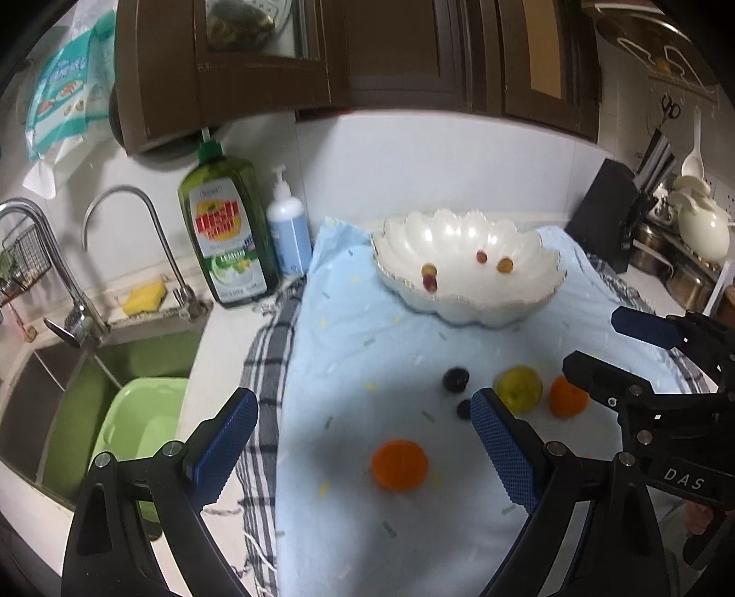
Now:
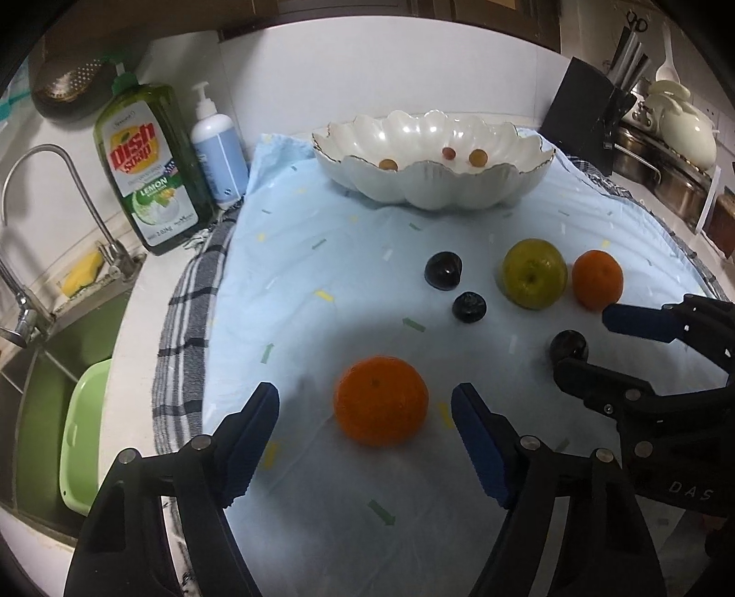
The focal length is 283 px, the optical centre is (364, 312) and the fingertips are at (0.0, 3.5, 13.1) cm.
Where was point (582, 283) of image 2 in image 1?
[554, 398]
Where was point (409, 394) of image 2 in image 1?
[417, 462]
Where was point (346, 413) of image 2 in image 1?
[379, 470]
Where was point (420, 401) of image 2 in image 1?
[423, 467]
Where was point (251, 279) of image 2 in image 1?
[315, 361]
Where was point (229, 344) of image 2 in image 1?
[299, 410]
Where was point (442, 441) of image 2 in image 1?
[433, 493]
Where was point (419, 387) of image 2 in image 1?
[424, 459]
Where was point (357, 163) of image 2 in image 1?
[406, 287]
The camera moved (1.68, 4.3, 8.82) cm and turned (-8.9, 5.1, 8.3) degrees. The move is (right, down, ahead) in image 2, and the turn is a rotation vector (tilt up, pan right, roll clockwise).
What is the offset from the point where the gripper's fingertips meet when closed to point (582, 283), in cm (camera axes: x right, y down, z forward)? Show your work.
In image 1: (554, 398)
Lens distortion: large, but it mostly cancels out here
With the camera's turn undone = (554, 398) rotated by (8.9, -5.1, -8.3) degrees = (522, 325)
Disparity in x = 522 - 582 = -60 px
Pixels from centre = 522 - 364 = 158 px
Depth = (focal length · move right - pixels from centre · move ahead) / disparity = (283 · 1.68 - 158 · 8.82) / (-60) = (475.44 - 1393.56) / (-60) = -918.12 / (-60) = 15.3 cm
Right of the camera ≈ 15.2 cm
Down from the camera ≈ -2.0 cm
Offset = (right, down, depth) - fingertips = (15.2, -2.0, 15.3) - (0.0, 3.5, 13.1) = (15.2, -5.5, 2.2) cm
Between the fingers? no
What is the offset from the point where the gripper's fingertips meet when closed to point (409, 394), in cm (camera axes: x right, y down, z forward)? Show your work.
In image 1: (417, 462)
Lens distortion: too large to triangulate
Estimated depth ≈ 11.9 cm
Right of the camera ≈ 2.0 cm
Down from the camera ≈ 3.6 cm
Offset = (right, down, depth) - fingertips = (2.0, 3.6, 11.9) - (0.0, 3.5, 13.1) = (2.0, 0.1, -1.2) cm
Between the fingers? yes
